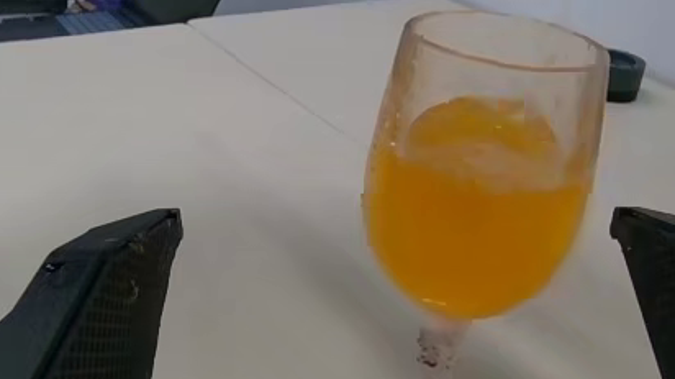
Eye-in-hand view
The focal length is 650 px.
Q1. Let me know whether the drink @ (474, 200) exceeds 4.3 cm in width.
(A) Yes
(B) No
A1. A

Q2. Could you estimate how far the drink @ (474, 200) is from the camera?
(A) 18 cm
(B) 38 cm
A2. A

